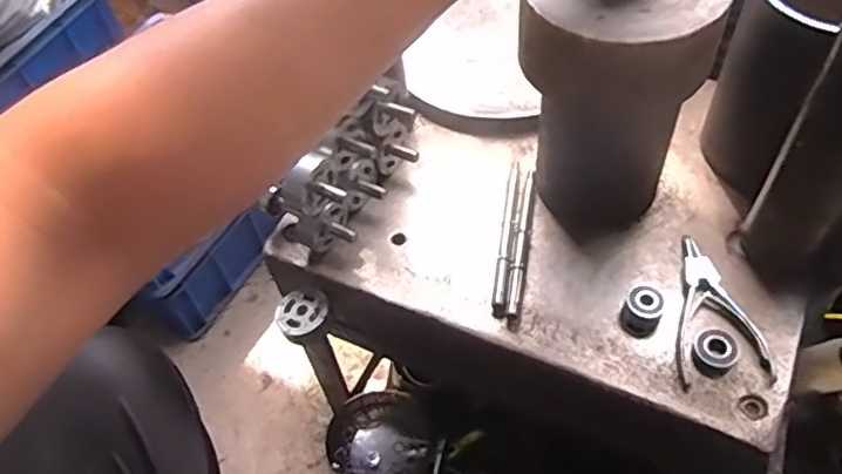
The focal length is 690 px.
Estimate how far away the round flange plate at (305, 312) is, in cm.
63.5
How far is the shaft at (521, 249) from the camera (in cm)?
61.7
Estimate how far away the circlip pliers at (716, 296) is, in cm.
56.4
